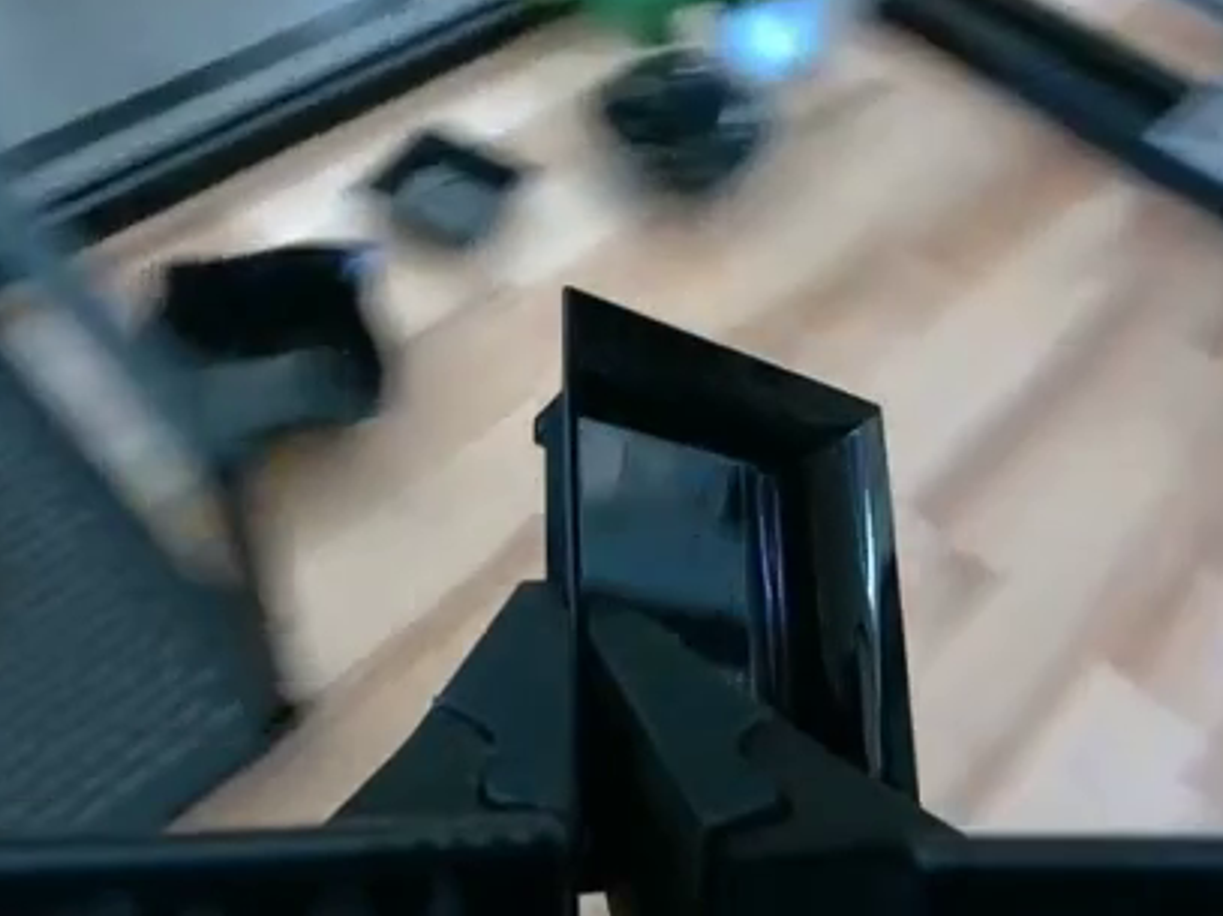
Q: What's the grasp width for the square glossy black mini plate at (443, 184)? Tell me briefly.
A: Something like 5.9 cm.
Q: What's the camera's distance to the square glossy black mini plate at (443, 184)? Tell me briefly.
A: Approximately 45.7 cm.
